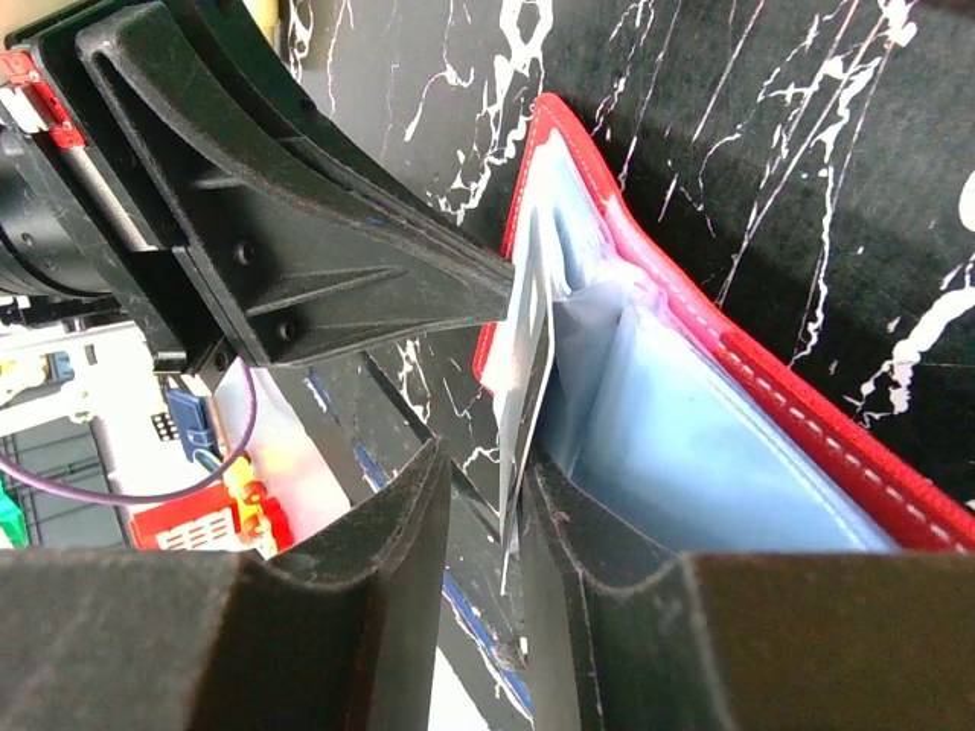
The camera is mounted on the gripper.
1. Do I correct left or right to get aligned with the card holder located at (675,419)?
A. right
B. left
A.
